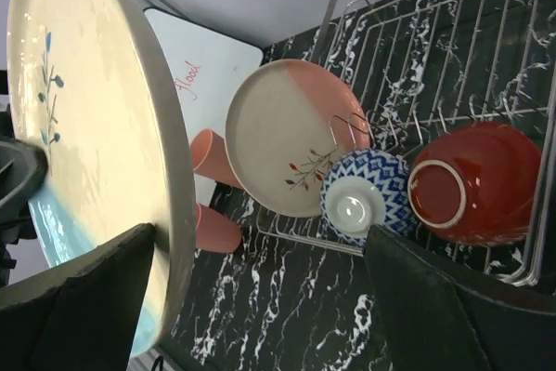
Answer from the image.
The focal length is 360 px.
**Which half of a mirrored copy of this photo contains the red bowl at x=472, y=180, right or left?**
left

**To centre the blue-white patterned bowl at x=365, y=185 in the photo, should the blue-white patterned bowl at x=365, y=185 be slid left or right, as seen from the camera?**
left

